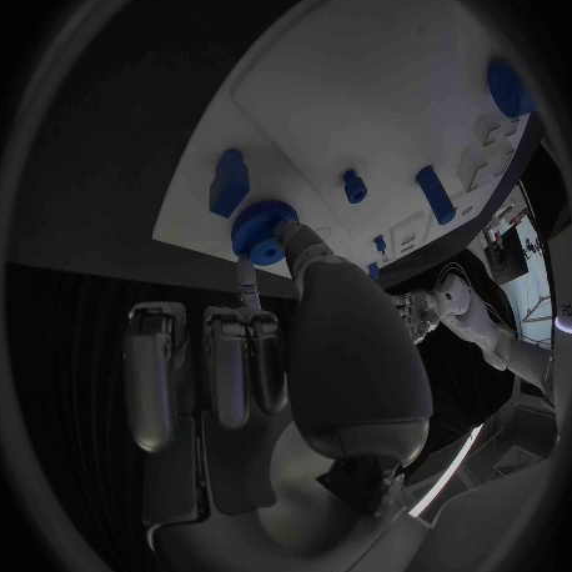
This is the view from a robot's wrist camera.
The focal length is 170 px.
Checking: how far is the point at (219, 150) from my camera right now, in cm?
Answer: Approx. 7.8 cm
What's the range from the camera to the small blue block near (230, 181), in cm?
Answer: Approx. 7.0 cm
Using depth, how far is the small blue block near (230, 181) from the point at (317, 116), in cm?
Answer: Approx. 4.7 cm
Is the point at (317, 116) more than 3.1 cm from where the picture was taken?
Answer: Yes
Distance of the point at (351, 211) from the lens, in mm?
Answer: Approx. 130 mm
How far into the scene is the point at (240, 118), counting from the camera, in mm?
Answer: Approx. 67 mm
